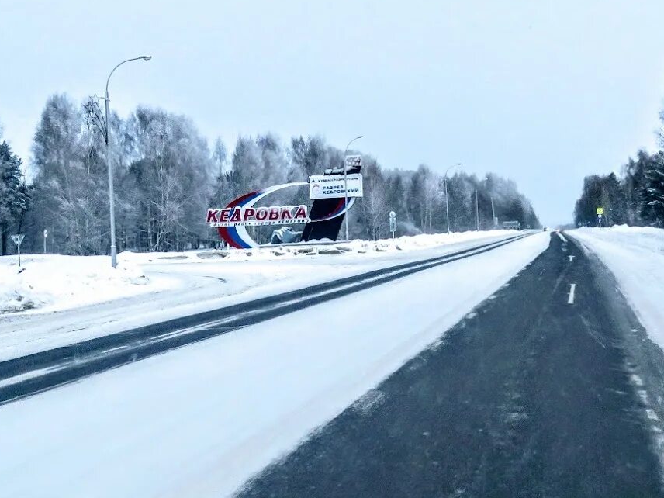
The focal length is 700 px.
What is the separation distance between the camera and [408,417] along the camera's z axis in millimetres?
6058

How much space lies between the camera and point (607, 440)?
522cm

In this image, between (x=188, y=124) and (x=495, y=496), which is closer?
(x=495, y=496)

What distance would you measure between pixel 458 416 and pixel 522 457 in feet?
3.47

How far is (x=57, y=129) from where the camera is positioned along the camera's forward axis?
74.6 metres

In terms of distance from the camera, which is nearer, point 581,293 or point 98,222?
point 581,293

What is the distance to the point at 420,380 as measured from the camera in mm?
7401

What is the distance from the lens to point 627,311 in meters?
12.3

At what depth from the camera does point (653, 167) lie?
7234cm

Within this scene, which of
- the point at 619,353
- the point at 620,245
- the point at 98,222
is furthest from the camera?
the point at 98,222

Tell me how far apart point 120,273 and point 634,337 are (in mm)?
20001

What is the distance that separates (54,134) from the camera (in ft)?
245

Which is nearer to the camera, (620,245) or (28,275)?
(28,275)

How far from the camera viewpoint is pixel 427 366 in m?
8.10

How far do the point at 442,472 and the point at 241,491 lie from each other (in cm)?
128

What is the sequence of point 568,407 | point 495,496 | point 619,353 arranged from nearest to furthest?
point 495,496, point 568,407, point 619,353

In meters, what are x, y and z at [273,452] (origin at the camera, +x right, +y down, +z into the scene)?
(-0.39, 1.43, 5.32)

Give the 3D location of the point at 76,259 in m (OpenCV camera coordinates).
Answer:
(-12.62, 0.37, 37.35)

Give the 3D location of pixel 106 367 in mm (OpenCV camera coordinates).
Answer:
(-2648, 1372, 9034)

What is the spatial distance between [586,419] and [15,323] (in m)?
12.9

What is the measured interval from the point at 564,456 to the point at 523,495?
78 centimetres

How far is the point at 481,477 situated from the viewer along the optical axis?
464cm

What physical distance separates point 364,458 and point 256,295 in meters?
13.8
